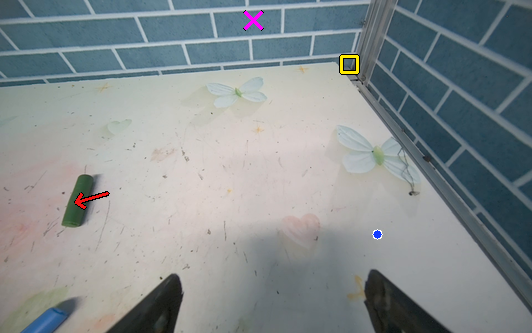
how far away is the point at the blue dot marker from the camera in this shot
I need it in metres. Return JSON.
{"result_m": 0.178}
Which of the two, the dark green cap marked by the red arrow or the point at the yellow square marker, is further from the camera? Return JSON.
{"result": "point at the yellow square marker"}
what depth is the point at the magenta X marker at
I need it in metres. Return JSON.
{"result_m": 0.338}
